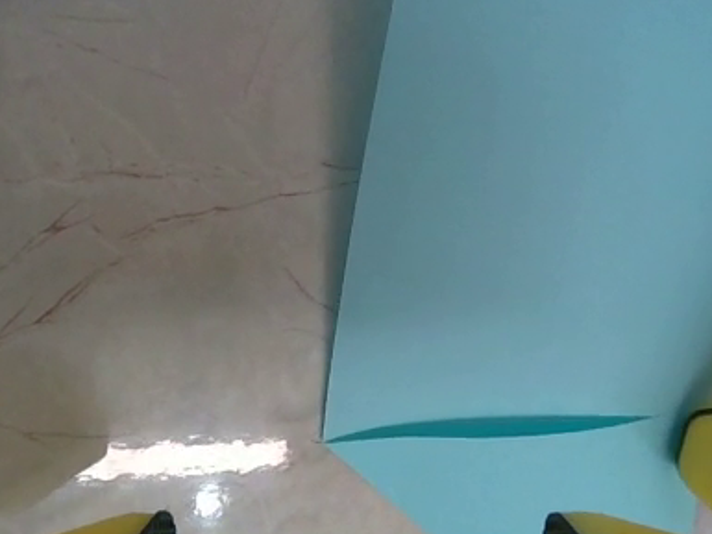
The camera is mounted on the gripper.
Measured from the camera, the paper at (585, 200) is 0.14 metres away.
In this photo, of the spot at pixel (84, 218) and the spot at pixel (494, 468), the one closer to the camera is the spot at pixel (84, 218).
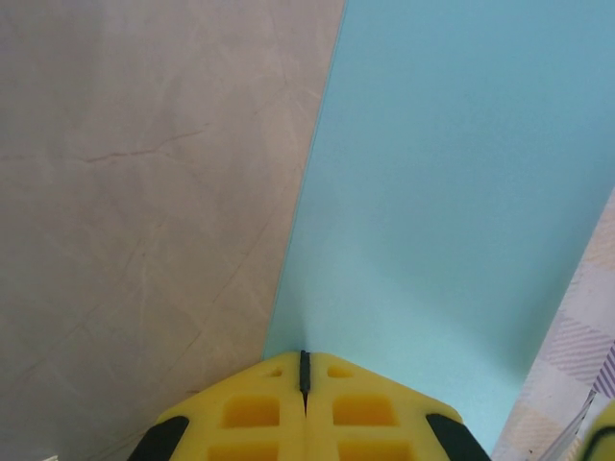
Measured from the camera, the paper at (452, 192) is 0.11 metres away.
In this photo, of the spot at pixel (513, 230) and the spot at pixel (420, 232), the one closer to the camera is the spot at pixel (420, 232).
